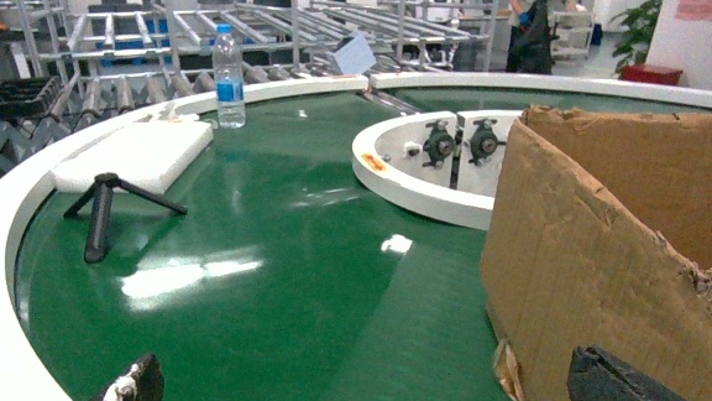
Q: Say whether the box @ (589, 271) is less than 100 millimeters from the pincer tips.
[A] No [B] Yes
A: A
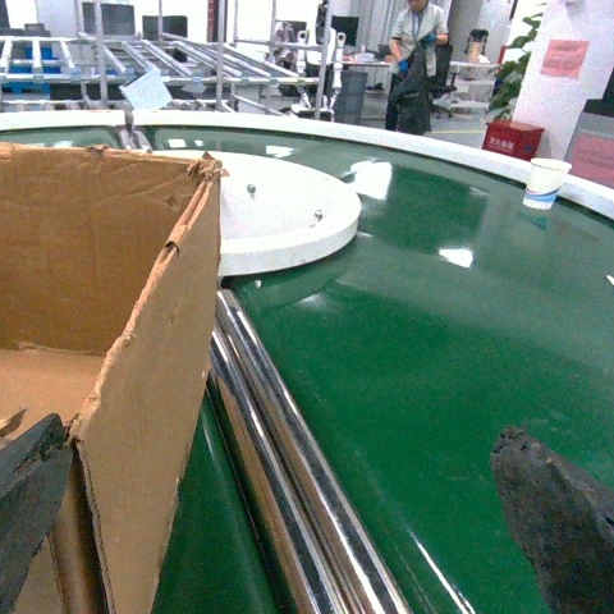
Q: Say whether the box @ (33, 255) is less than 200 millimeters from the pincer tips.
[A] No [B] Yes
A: A
